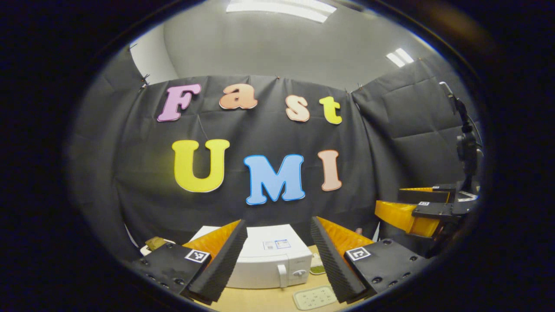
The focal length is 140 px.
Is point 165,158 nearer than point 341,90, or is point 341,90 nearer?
point 165,158

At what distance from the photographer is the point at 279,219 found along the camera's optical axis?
2.480 ft

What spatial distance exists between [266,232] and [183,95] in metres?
1.113

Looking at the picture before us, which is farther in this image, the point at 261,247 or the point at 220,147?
the point at 220,147

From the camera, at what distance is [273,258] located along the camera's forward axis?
1.030 ft

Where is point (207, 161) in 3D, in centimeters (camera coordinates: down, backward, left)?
(1.4, -70.2, 39.0)

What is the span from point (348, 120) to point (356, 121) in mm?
71

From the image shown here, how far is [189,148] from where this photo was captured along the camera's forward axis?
670 mm

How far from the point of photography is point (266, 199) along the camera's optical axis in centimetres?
75.9

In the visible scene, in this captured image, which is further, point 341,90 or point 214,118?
point 341,90

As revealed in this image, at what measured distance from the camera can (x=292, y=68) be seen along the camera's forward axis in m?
1.524

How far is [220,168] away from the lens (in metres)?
0.707

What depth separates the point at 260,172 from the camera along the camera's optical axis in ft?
2.539

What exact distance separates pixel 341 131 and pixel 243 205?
940mm

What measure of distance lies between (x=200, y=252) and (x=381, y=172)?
108.6 cm

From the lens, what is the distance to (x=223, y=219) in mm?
661

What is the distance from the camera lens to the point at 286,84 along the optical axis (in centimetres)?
99.1

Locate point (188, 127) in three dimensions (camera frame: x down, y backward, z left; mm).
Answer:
(-218, -695, 540)

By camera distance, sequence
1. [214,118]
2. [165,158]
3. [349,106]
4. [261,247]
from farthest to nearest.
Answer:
[349,106], [214,118], [165,158], [261,247]

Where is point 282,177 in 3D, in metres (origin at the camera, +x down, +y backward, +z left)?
(0.118, -0.804, -0.026)

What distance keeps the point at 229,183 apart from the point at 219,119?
1.447ft

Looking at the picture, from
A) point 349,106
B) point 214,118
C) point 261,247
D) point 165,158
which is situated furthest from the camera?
point 349,106

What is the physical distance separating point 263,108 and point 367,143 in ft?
2.818
